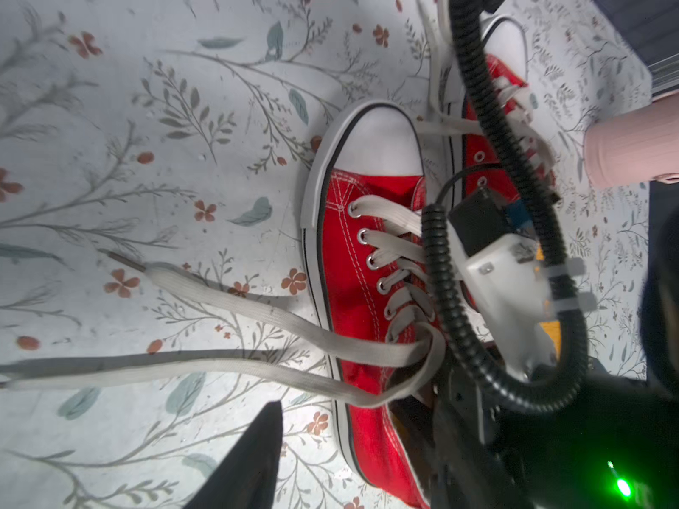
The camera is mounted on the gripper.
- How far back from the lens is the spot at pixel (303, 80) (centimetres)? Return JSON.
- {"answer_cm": 20.3}
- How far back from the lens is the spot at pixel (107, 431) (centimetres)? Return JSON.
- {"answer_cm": 15.2}
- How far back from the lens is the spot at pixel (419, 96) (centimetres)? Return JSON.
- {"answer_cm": 25.0}
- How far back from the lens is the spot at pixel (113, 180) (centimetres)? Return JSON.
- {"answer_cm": 15.6}
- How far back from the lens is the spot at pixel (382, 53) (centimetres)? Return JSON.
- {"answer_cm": 23.3}
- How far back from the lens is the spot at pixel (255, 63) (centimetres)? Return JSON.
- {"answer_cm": 18.8}
